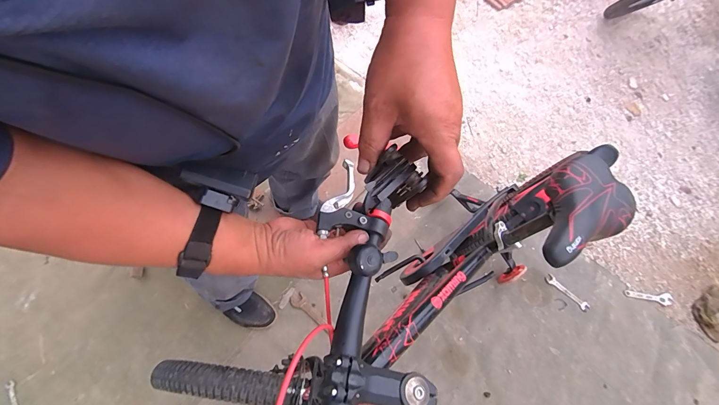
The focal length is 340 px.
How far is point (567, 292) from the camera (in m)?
1.204
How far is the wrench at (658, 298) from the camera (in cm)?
124.0
